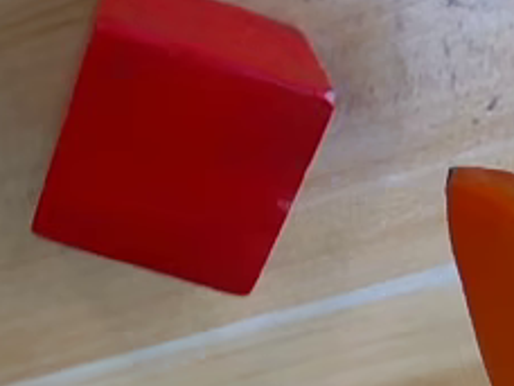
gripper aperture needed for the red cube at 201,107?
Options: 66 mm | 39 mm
39 mm
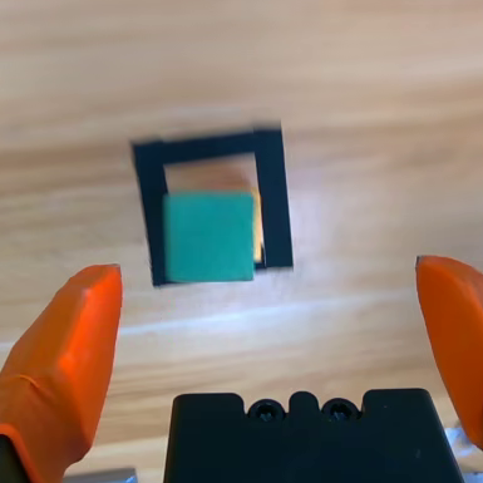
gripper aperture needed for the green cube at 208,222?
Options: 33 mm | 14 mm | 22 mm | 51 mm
51 mm
